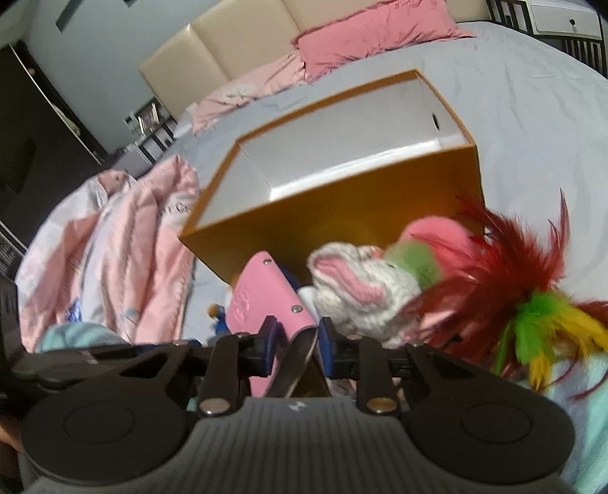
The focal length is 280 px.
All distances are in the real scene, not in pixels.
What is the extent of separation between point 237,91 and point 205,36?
1.375 feet

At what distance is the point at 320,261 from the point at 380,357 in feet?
0.475

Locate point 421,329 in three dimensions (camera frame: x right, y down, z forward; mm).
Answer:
(77, 47, 164)

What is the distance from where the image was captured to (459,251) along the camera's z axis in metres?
0.173

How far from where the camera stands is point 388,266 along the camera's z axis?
7.26 inches

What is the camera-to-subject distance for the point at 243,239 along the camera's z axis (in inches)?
10.88

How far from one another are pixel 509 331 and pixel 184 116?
169.7 cm

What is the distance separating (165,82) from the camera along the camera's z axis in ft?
4.310

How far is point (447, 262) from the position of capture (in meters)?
0.174

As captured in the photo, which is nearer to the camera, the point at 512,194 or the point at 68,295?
the point at 512,194

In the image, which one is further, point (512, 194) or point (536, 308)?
point (512, 194)

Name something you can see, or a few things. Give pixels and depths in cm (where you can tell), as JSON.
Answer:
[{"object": "knitted bunny", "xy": [361, 293], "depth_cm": 16.8}, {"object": "pink leather pouch", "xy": [266, 304]}]

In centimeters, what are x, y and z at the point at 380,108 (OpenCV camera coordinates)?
(11.2, -20.6, 34.8)

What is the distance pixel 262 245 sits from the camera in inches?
10.97

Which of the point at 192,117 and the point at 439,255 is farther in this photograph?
the point at 192,117

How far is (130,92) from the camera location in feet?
4.734

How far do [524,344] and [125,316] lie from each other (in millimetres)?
461

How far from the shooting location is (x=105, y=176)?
527 mm
